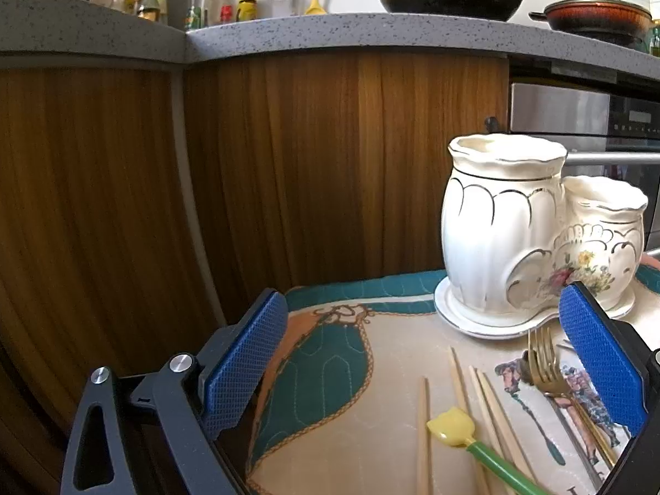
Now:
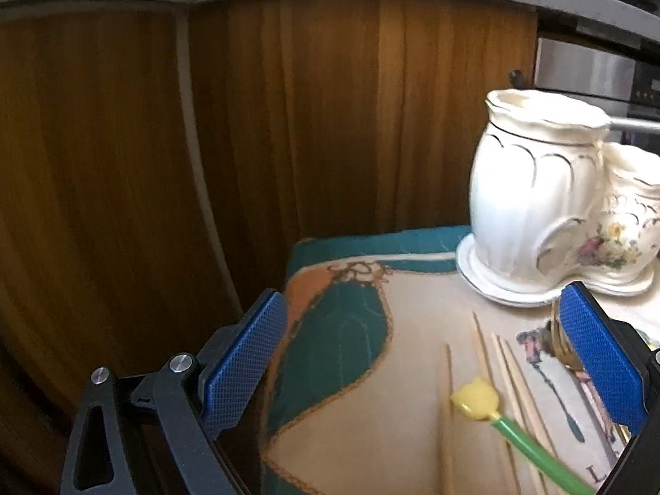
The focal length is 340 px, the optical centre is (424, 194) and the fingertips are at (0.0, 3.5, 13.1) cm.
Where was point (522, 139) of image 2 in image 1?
[480, 179]
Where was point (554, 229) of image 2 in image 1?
[519, 262]
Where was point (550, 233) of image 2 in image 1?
[516, 266]
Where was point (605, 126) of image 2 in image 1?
[559, 158]
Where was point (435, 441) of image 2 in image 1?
[412, 466]
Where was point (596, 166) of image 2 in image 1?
[557, 198]
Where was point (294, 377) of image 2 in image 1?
[279, 408]
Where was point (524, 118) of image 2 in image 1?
[480, 159]
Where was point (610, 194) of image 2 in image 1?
[575, 224]
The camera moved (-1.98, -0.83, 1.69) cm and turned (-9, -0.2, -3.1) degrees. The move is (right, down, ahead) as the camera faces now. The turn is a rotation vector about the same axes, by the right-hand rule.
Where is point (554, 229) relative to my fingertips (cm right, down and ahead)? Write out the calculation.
Same point in image 1: (519, 262)
Lens distortion: too large to triangulate
Depth ~ 20.0 cm
Right of the camera ~ 8.1 cm
Down from the camera ~ 2.2 cm
Offset = (right, down, depth) - fingertips = (8.1, 2.2, 20.0) - (0.0, 3.5, 13.1) = (8.1, -1.3, 6.9) cm
Would the fingertips close on that exact spot? no
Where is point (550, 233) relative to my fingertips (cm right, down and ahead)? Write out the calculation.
Same point in image 1: (516, 266)
Lens distortion: too large to triangulate
Depth ~ 20.1 cm
Right of the camera ~ 7.9 cm
Down from the camera ~ 2.4 cm
Offset = (right, down, depth) - fingertips = (7.9, 2.4, 20.1) - (0.0, 3.5, 13.1) = (7.9, -1.1, 7.0) cm
Would the fingertips close on that exact spot? no
